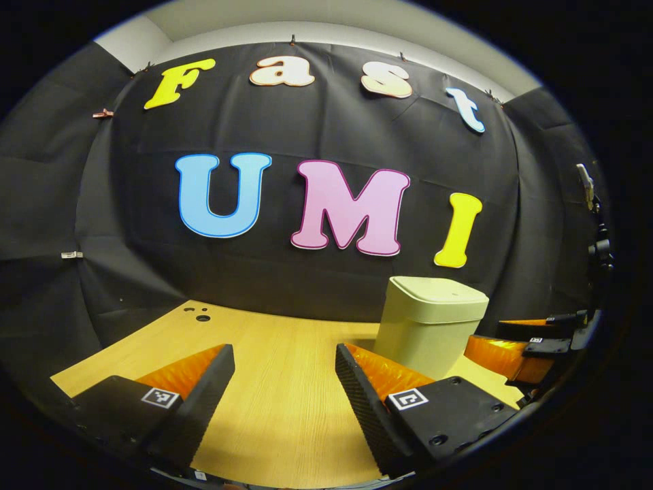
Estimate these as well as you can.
What is the depth value of the desktop @ (x=269, y=380)? -> 41.8 centimetres
I want to know how far point (x=164, y=101) is from the camera. -> 50.2 centimetres
How far is point (x=204, y=188) from the desktop @ (x=269, y=380)? -> 67.1 centimetres
Estimate depth: point (x=384, y=399). -> 7.9 centimetres
